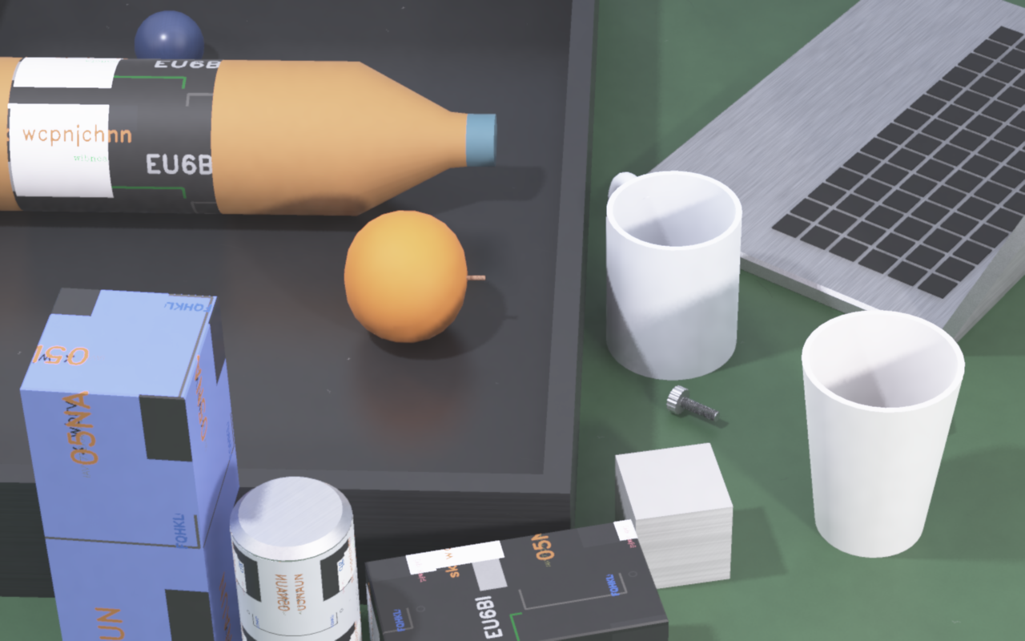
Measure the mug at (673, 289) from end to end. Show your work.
True size ≈ 11.1 cm
Edges: (672, 379), (675, 172)
Size in pixels = √((675 - 672)² + (379 - 172)²) = 207 px
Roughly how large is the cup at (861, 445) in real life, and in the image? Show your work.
True size ≈ 12.0 cm
Edges: (835, 546), (896, 311)
Size in pixels = √((896 - 835)² + (546 - 311)²) = 243 px
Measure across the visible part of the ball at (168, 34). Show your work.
True size ≈ 4.0 cm
Edges: (136, 34), (202, 34)
Size in pixels = 202 - 136 = 66 px
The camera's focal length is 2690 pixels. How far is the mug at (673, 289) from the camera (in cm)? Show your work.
Depth = focal length × true size / size in pixels = 2690 × 11.1 / 207 = 144.2 cm
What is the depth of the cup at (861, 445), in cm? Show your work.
Depth = focal length × true size / size in pixels = 2690 × 12.0 / 243 = 132.8 cm
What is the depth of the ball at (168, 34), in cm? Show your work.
Depth = focal length × true size / size in pixels = 2690 × 4.0 / 66 = 163.0 cm
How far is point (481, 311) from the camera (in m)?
1.480
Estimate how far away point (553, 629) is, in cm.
119.0
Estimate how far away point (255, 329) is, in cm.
147.1
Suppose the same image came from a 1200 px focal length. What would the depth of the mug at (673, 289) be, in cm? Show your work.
Depth = focal length × true size / size in pixels = 1200 × 11.1 / 207 = 64.3 cm
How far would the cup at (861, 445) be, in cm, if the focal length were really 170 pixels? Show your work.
Depth = focal length × true size / size in pixels = 170 × 12.0 / 243 = 8.4 cm
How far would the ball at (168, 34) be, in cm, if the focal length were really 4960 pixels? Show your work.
Depth = focal length × true size / size in pixels = 4960 × 4.0 / 66 = 300.6 cm
